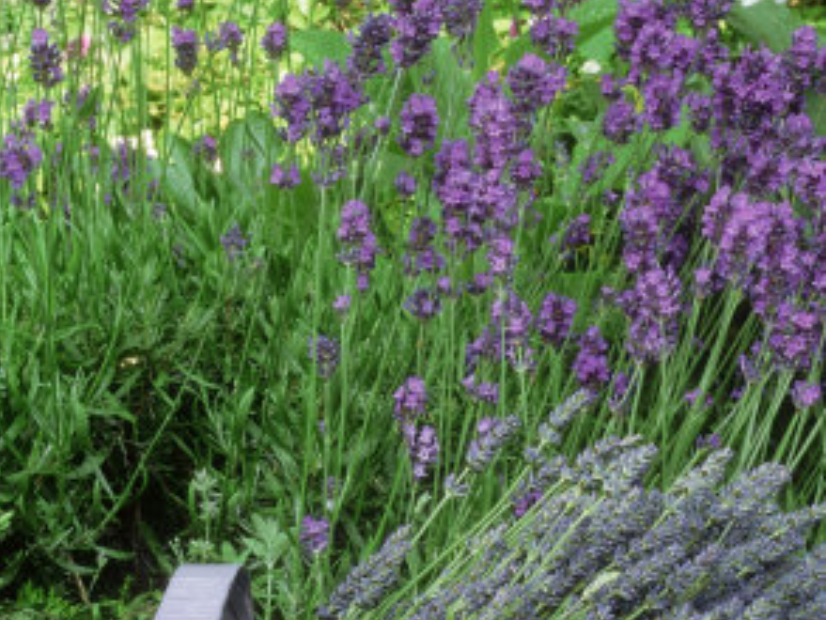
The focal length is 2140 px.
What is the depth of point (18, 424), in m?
1.505
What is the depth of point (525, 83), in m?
1.396
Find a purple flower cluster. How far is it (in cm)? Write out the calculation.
Pixel: (356, 240)
Endpoints: (350, 201), (362, 291)
Span in pixels = √((362 − 350)² + (291 − 201)²) = 91 px
Actual span ≈ 5.9 cm
Depth = focal length × actual span ÷ span in pixels = 2140 × 5.9 ÷ 91 = 138.7 cm
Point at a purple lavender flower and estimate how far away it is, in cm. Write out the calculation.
Pixel: (652, 314)
Endpoints: (649, 362), (655, 269)
Span in pixels = √((655 − 649)² + (362 − 269)²) = 93 px
Actual span ≈ 5.9 cm
Depth = focal length × actual span ÷ span in pixels = 2140 × 5.9 ÷ 93 = 135.8 cm
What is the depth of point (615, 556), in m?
1.218
